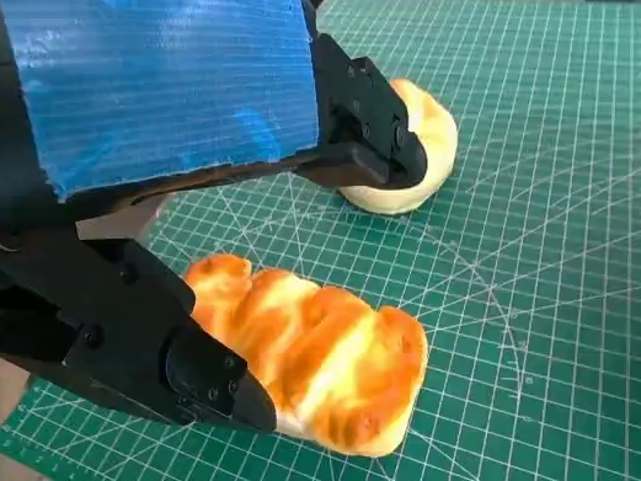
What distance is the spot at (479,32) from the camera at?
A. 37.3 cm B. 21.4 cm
A. 37.3 cm
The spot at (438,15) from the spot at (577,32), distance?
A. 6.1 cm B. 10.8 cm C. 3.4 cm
B. 10.8 cm
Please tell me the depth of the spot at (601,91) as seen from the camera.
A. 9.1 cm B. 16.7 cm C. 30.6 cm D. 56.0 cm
C. 30.6 cm
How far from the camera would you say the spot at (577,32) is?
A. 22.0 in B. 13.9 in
B. 13.9 in
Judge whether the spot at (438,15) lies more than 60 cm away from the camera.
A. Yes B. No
B. No
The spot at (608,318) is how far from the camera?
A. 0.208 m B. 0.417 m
A. 0.208 m
